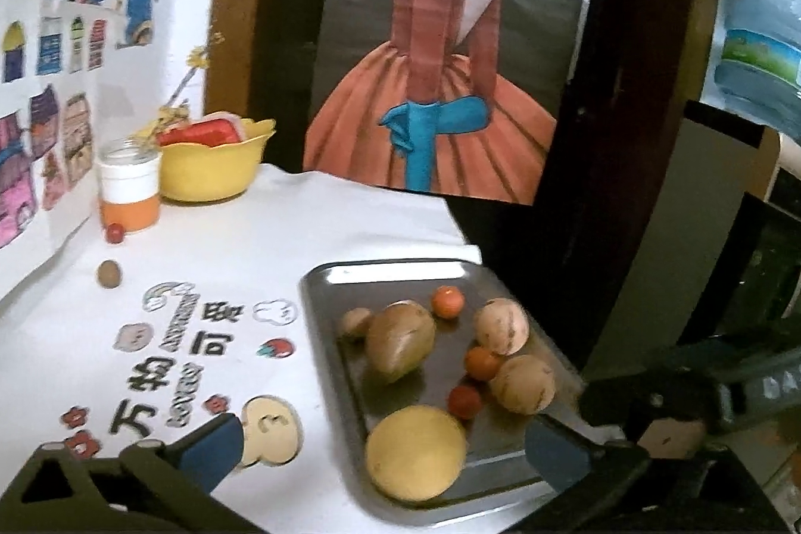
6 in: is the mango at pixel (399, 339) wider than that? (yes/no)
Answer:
no
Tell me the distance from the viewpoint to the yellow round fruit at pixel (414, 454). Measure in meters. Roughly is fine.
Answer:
Its depth is about 0.24 m.
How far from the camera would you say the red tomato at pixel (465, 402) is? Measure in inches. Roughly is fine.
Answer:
I'd estimate 12 in.
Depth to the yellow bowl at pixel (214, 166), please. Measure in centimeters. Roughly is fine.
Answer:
That's 53 cm.
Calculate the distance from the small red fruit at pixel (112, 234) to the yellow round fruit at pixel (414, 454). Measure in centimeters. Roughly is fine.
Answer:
I'd say 44 cm.
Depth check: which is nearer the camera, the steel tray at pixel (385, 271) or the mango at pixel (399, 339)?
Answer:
Pretty sure it's the mango.
